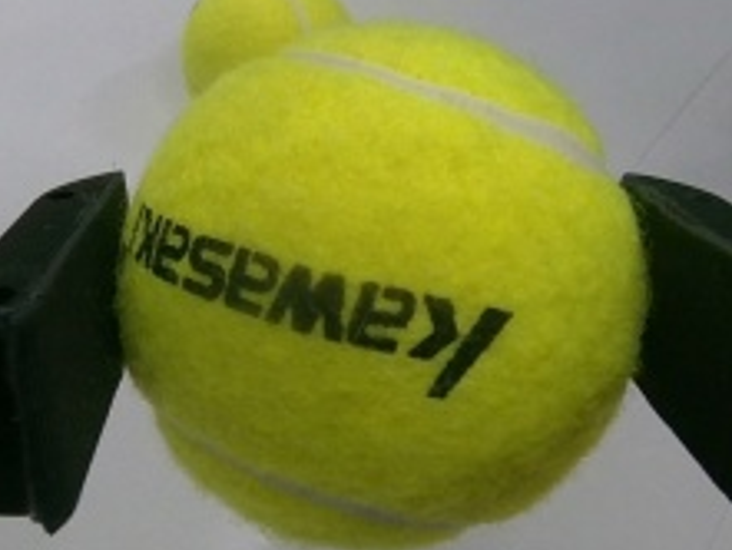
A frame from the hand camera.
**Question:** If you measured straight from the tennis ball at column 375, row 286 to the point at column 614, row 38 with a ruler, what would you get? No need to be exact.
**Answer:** Roughly 35 cm

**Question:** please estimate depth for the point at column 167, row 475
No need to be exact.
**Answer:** Roughly 20 cm

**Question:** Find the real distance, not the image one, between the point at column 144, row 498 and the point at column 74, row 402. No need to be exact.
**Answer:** Roughly 13 cm

